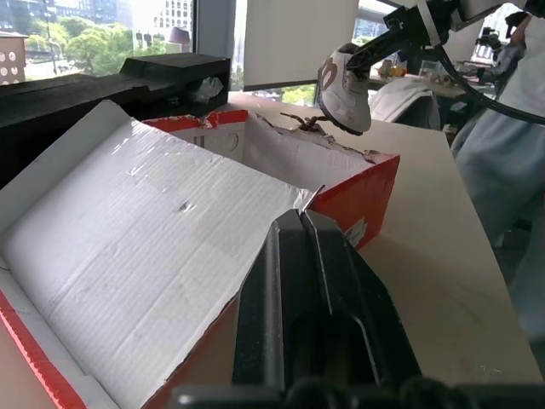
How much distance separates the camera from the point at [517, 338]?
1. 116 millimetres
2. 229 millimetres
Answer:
2
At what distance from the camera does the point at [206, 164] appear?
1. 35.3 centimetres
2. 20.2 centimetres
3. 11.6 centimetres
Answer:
2
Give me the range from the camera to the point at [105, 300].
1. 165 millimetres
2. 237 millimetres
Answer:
1
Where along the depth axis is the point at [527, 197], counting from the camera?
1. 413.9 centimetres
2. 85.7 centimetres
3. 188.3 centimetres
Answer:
2
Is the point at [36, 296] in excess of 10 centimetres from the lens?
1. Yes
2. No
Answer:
1
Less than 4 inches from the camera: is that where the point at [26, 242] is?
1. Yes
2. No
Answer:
2
